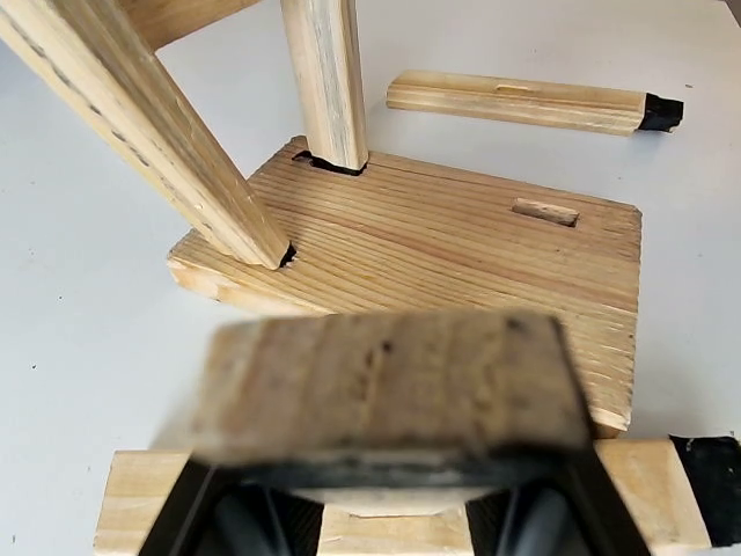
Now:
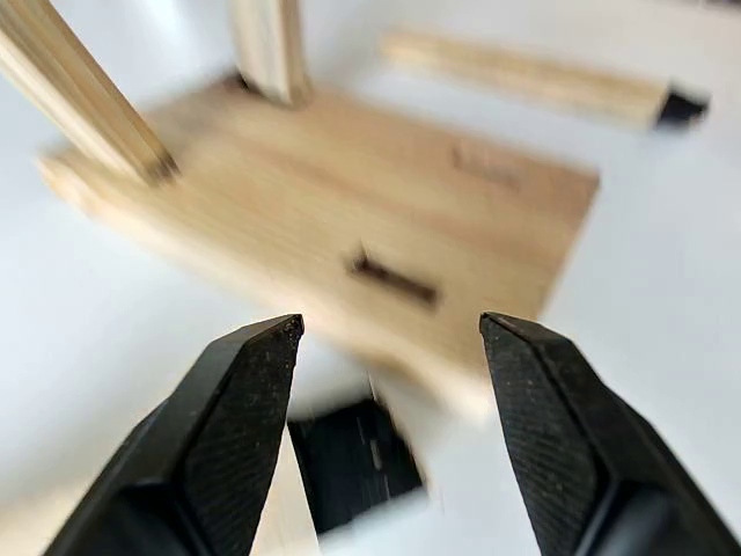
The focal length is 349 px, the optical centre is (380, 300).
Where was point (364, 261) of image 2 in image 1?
moved
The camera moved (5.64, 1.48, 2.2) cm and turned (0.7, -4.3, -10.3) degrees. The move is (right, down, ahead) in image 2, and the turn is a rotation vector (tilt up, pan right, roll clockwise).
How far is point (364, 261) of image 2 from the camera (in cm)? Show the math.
Same point in image 1: it moved, so can't triangulate
Depth by eye ≈ 14.5 cm
